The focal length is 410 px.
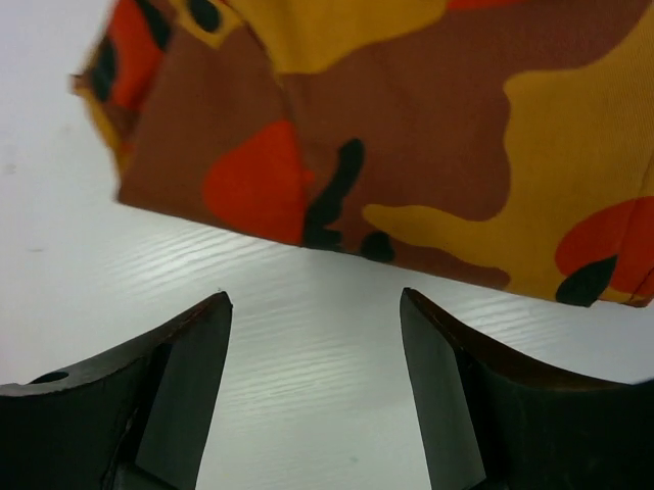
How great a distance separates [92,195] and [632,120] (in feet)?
0.861

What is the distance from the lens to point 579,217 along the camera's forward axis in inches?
6.63

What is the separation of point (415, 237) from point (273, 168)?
7.2 centimetres

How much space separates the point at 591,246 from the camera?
0.171m

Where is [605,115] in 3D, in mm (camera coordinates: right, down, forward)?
(106, -51, 154)

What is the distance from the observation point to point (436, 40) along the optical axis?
0.159 meters

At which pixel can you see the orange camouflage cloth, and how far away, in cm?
(408,123), 17.0 cm

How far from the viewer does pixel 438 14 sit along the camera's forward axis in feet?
0.516

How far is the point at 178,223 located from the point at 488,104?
167 millimetres

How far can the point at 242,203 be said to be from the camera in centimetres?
19.5

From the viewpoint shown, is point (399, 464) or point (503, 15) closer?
point (503, 15)

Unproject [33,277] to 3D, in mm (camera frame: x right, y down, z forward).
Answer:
(-177, 18, 240)

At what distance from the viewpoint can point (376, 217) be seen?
183 millimetres

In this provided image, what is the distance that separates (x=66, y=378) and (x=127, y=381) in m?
0.011

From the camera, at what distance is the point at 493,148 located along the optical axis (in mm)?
166

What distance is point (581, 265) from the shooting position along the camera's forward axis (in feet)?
0.569

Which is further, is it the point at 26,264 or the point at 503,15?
the point at 26,264
